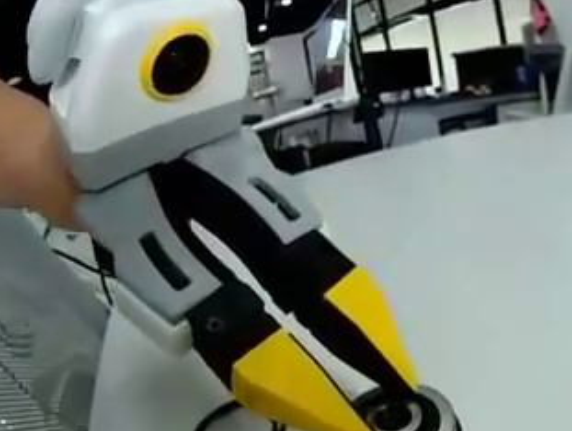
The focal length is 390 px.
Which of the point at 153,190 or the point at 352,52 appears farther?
the point at 352,52

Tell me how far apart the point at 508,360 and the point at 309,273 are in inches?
3.92

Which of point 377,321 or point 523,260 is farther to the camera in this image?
point 523,260

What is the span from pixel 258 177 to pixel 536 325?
0.150 meters

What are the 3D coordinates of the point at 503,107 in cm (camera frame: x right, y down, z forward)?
(122.2, -67.2, 196.9)

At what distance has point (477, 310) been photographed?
0.187 meters

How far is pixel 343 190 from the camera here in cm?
51.5

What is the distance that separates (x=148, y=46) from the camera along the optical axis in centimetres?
9.1

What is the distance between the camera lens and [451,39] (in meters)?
3.472

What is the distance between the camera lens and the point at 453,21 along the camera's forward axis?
3356mm

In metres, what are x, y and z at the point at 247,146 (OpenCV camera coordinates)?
(-0.017, -0.028, 0.159)

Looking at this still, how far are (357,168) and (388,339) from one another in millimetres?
536

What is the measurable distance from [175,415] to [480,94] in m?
2.361

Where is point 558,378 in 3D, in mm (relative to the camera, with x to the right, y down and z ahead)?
(110, 68, 122)

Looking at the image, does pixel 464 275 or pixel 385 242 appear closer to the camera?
pixel 464 275

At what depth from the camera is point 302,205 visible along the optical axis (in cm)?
15.3

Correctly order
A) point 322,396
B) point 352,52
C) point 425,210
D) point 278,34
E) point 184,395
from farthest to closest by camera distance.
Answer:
1. point 278,34
2. point 352,52
3. point 425,210
4. point 184,395
5. point 322,396

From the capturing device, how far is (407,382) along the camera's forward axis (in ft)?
0.393

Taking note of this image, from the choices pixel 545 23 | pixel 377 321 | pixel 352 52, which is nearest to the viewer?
pixel 377 321

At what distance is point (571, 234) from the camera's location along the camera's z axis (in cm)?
23.5

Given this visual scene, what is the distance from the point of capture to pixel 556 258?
8.26 inches

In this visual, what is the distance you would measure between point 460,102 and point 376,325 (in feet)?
7.126

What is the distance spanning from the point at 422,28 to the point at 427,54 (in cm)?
156.0
